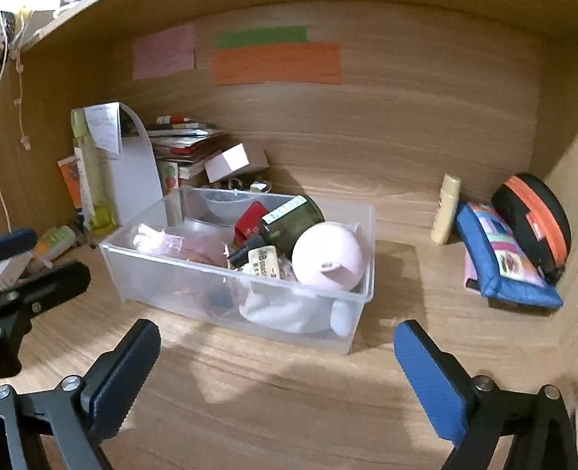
Given the surface at (332, 102) and the surface at (109, 391), return the one farther from the camera. Return JSON.
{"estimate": "surface at (332, 102)"}
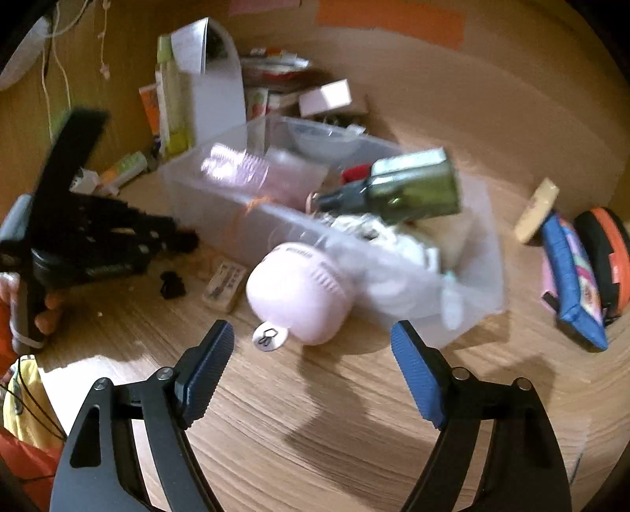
Given the surface at (446, 222) and the surface at (151, 147), return the one farther from the camera. Return JSON.
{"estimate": "surface at (151, 147)"}
